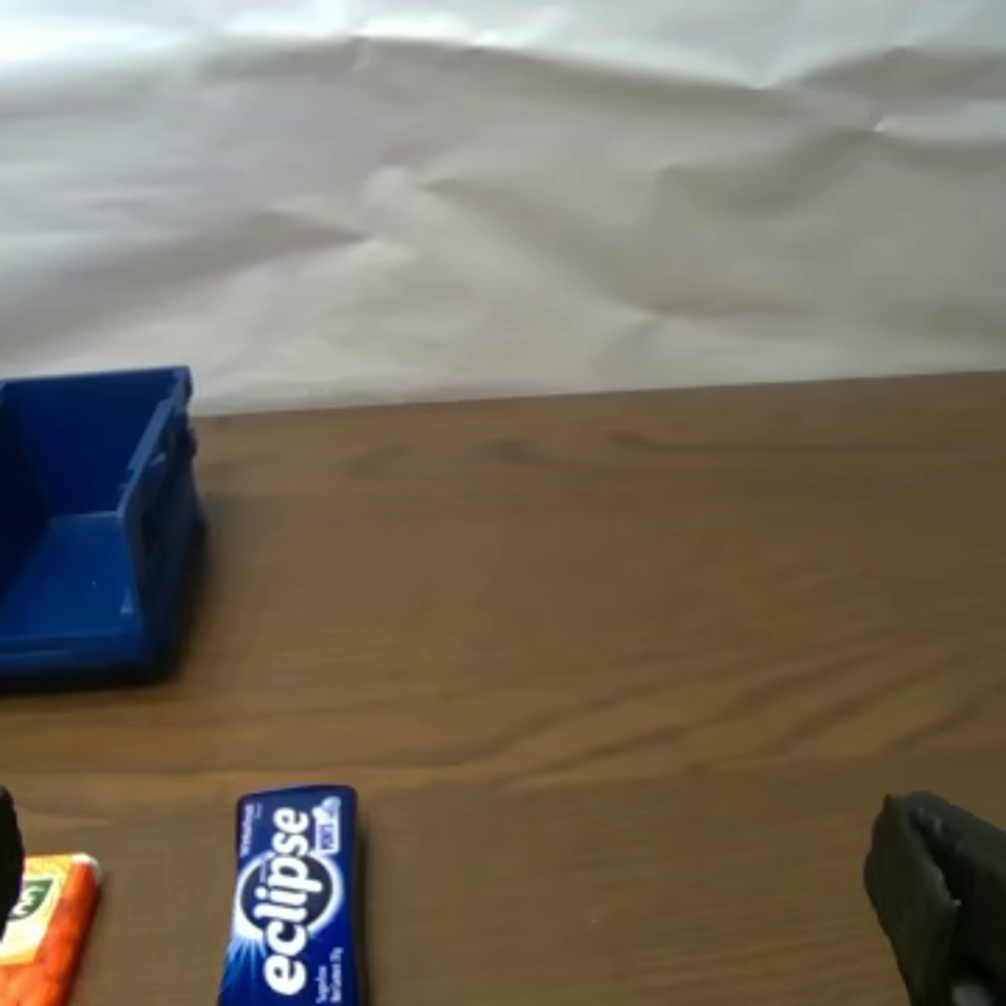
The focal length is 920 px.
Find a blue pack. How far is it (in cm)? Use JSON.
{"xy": [294, 926], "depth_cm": 25.2}
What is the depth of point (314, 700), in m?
0.367
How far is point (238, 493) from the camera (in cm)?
52.0
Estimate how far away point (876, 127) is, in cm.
55.2
